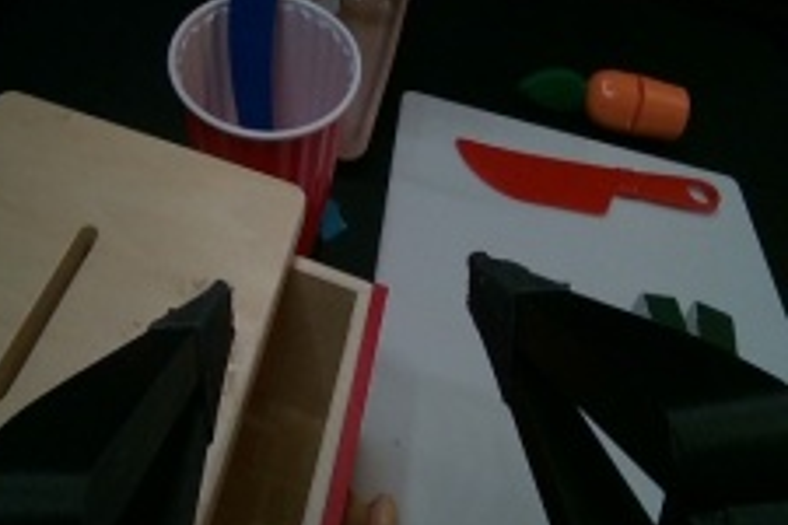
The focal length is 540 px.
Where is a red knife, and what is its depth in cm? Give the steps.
Position in the image: (576, 187)
Opposite edges: (470, 166), (715, 208)
Size in the image = √((715 - 470)² + (208 - 166)²) = 249 px
True size ≈ 17.6 cm
Distance from the camera = focal length × true size / size in the image = 540 × 17.6 / 249 = 38.2 cm
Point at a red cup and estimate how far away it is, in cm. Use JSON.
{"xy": [316, 71], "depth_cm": 30.7}
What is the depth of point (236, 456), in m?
0.26
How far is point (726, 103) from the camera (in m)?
0.46
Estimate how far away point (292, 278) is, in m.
0.22
